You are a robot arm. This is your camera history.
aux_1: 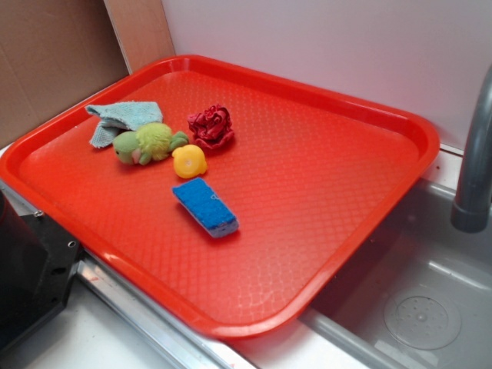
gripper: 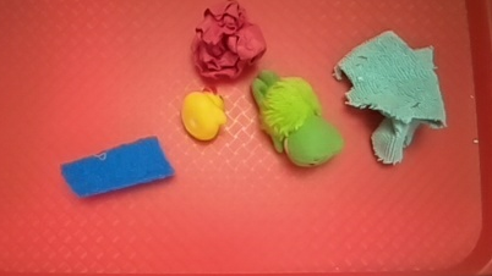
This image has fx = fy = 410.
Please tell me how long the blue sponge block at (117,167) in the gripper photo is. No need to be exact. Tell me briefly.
My estimate is 72 millimeters.
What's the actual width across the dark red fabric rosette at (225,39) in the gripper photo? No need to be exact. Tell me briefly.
Approximately 51 millimeters.
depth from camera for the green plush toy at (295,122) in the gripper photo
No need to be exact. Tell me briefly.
About 266 millimeters.
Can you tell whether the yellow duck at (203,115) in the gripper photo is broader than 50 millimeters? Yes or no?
No
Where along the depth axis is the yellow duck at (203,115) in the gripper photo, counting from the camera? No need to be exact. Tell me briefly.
That's 276 millimeters.
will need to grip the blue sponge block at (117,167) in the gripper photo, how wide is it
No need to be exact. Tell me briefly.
Approximately 28 millimeters.
